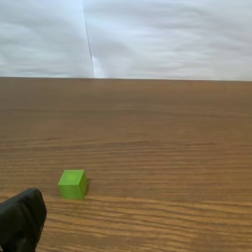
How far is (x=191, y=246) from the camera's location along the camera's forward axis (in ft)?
0.82

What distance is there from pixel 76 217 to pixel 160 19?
44.8 centimetres

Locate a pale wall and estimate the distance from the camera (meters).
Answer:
(226, 28), 0.531 meters

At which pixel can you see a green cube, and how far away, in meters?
[73, 183], 0.320 meters

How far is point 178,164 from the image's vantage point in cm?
36.2

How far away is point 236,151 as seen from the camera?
1.224 ft

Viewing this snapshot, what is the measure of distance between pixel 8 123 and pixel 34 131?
0.232ft

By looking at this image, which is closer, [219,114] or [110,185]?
[110,185]

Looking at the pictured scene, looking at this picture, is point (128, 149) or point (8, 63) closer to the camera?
point (128, 149)

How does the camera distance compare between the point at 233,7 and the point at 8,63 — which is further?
the point at 8,63

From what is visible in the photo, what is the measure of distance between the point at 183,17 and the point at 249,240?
46.9 centimetres

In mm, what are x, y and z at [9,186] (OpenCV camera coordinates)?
(-157, 83, 364)

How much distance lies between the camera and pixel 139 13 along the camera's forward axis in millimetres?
555

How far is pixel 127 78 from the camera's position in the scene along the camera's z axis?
25.66 inches

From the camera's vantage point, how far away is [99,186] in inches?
13.62

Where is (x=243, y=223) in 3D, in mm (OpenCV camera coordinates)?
(135, 113, 265)

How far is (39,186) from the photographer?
1.176 ft

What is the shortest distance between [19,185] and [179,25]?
0.45 metres

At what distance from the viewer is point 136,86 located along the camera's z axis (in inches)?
23.99
